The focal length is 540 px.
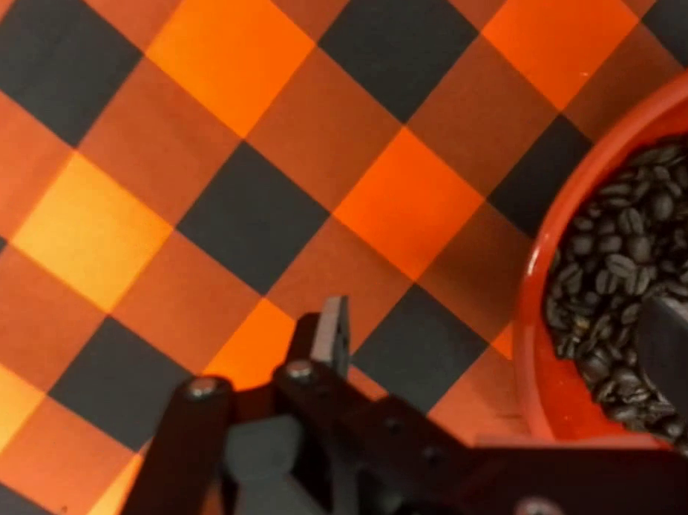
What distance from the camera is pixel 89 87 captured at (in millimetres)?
185

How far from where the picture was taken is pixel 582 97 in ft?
0.61

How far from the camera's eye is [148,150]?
19.0cm

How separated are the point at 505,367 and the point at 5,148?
0.19 meters

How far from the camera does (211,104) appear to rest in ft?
0.61

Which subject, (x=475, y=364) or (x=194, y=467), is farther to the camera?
(x=475, y=364)

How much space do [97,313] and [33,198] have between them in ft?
0.15

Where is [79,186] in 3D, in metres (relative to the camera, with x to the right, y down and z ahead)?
(-0.089, -0.024, 0.192)

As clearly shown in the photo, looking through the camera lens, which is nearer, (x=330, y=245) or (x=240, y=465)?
(x=240, y=465)

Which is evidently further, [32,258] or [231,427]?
[32,258]

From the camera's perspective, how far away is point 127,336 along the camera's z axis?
206 mm

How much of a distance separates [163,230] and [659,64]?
0.18 m

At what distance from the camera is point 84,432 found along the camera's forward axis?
215mm

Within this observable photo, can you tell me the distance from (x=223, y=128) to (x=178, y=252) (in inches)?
1.83

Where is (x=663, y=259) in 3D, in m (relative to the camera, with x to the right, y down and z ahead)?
(0.109, 0.001, 0.177)

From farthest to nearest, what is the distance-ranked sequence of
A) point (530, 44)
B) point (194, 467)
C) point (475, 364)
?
point (475, 364)
point (530, 44)
point (194, 467)

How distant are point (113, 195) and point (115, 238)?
0.01 m

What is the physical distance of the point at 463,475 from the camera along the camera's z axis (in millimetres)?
78

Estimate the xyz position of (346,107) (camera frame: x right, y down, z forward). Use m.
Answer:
(0.001, -0.051, 0.186)

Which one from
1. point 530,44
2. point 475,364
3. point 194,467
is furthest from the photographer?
point 475,364

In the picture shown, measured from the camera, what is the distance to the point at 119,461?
21.8 centimetres

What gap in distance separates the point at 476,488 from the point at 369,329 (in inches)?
5.13

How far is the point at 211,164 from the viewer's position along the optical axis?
19.1cm
